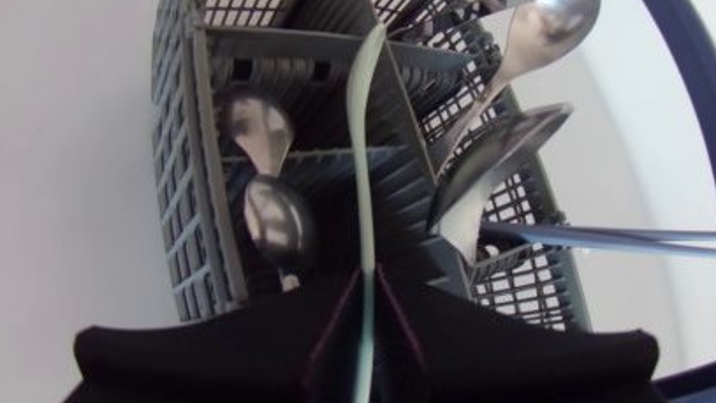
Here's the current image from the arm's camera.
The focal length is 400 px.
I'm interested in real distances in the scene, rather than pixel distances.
The distance from pixel x=88, y=76 to pixel x=546, y=261 is 27.6 cm.
In the real scene, pixel x=602, y=196 and pixel x=69, y=354 are separated by 56.0 cm, point to point.
Pixel x=69, y=354 is at a depth of 15.1 cm.
In camera coordinates, pixel x=546, y=261 has a depth of 18.0 cm.
